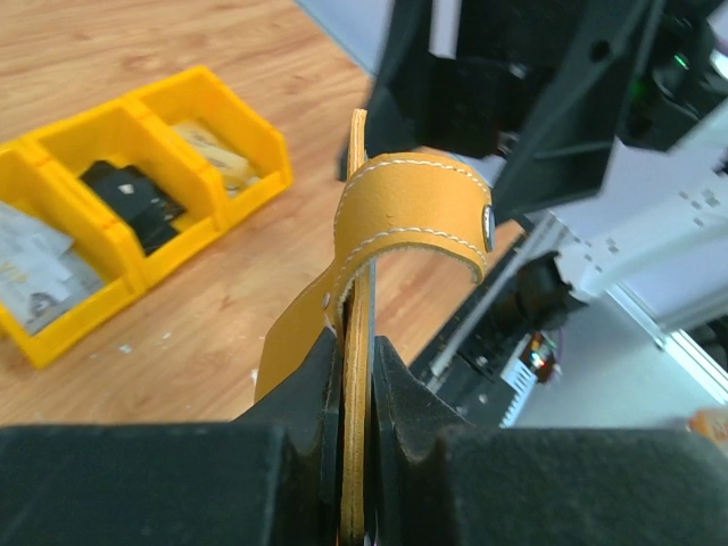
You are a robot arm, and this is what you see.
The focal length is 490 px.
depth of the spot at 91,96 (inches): 24.3
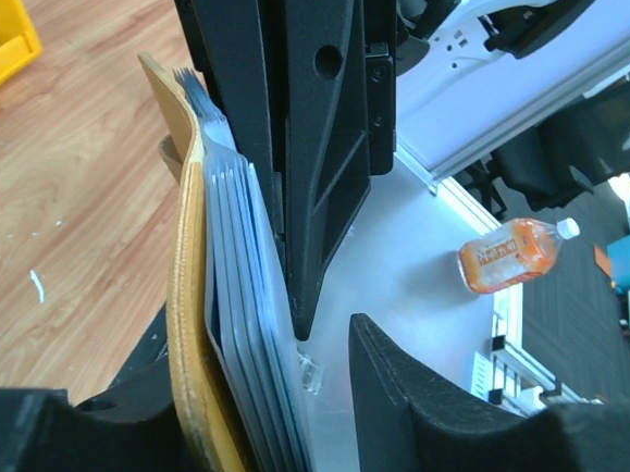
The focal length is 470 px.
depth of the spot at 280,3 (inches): 5.2
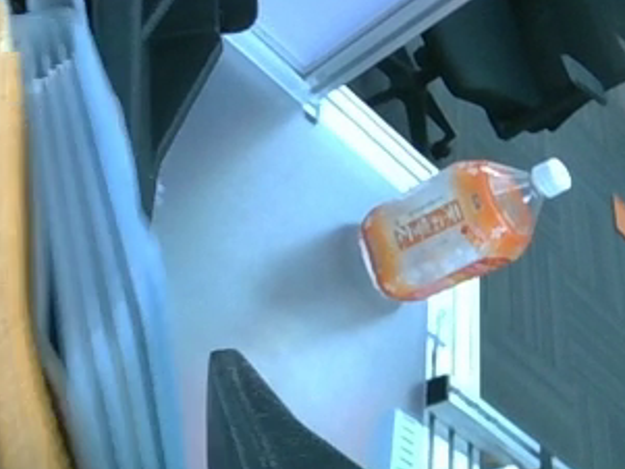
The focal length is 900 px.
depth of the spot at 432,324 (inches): 38.7
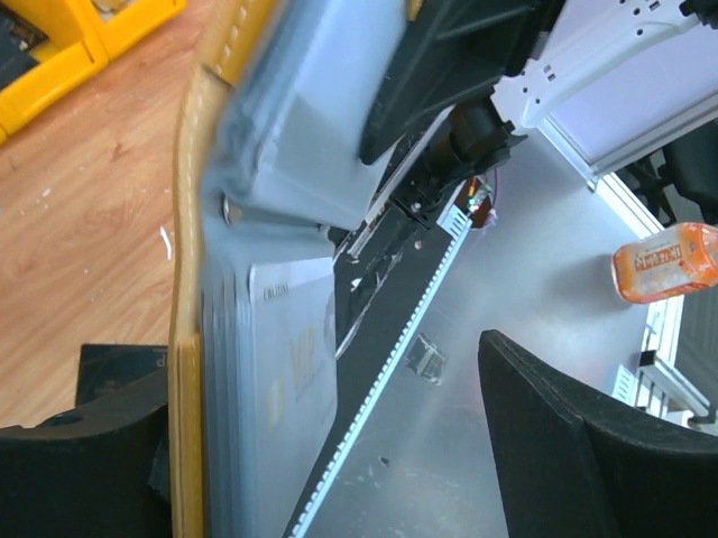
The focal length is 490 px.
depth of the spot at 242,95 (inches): 3.0
